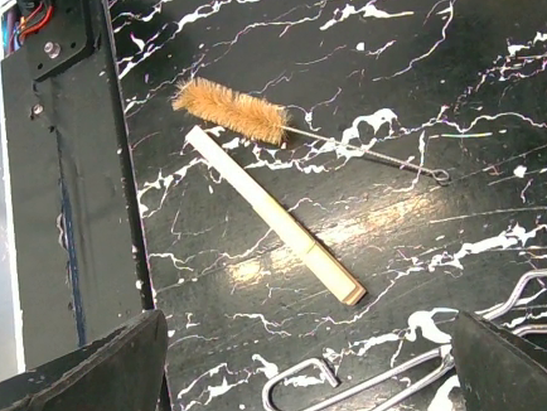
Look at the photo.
**In gripper-forward terms, how far away is the brown brush at <260, 120> from the tips? Measure in inches. Leave out the unit.**
7.9

**how far in front of the tool tip is the pale wooden stick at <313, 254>, along the approach
Measure in inches. Leave out the unit.**
4.4

**My fingers vs the brown brush at <260, 120>: how far apart, left to right? Measure in inches. Leave out the unit. Use signs: + is right.**
-1.3

